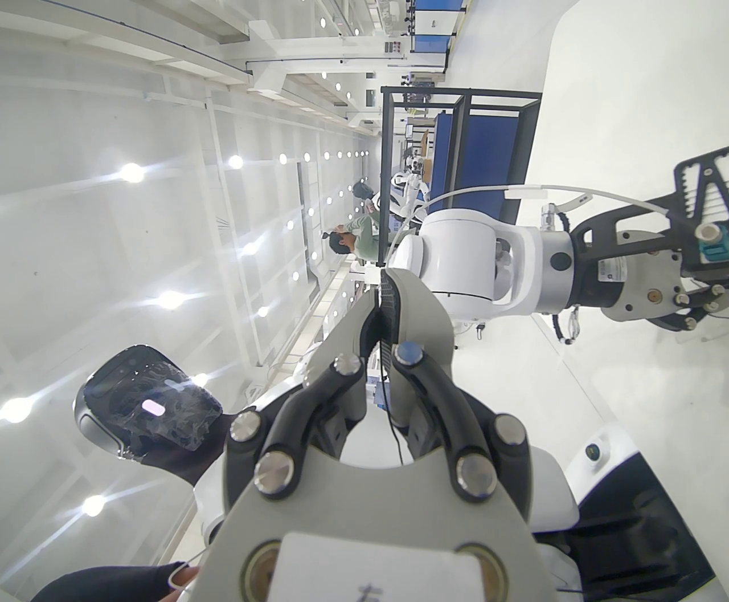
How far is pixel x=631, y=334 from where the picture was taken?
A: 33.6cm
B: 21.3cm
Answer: A
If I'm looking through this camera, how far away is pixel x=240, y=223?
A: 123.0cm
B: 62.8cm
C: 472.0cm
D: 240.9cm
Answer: C
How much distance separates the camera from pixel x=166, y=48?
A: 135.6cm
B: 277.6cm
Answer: B
